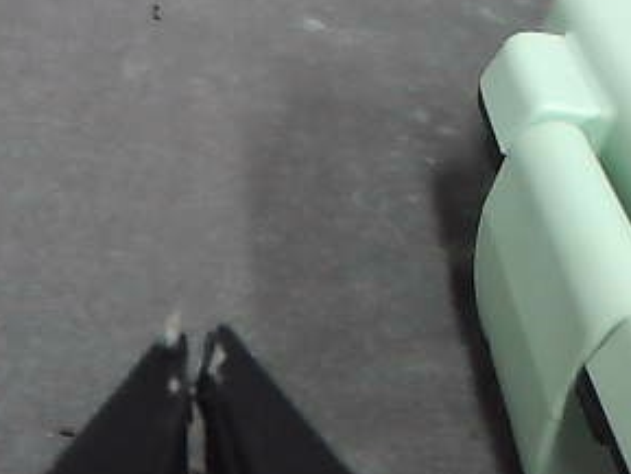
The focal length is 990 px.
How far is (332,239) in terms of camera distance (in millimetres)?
343

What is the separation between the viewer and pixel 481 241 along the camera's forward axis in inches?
12.05

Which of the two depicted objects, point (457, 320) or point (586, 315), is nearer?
point (586, 315)

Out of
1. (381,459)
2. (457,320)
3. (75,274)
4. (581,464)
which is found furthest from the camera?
(457,320)

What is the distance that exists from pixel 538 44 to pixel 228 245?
116 millimetres

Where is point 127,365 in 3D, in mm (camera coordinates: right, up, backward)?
(-53, -36, -281)

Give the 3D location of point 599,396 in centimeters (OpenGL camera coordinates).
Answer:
(5.7, -3.2, -21.8)

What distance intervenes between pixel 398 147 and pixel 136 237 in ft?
0.400

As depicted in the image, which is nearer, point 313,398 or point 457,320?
point 313,398

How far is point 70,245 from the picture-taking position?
31.2cm

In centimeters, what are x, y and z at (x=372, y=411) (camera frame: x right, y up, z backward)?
(1.5, -4.8, -28.7)

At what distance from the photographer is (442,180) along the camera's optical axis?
38.3 centimetres

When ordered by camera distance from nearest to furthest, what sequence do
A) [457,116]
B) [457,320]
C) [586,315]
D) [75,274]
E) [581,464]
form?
1. [586,315]
2. [581,464]
3. [75,274]
4. [457,320]
5. [457,116]

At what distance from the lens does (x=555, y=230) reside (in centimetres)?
25.2

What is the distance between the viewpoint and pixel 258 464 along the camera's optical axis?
0.291ft

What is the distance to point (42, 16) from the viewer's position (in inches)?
16.65

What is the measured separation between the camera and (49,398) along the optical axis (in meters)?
0.266

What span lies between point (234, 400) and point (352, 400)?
0.629 feet

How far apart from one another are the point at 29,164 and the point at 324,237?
0.348ft

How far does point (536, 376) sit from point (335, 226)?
11.1 centimetres

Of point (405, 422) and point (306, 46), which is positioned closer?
point (405, 422)

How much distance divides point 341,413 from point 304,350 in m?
0.024

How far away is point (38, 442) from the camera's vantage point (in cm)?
25.5
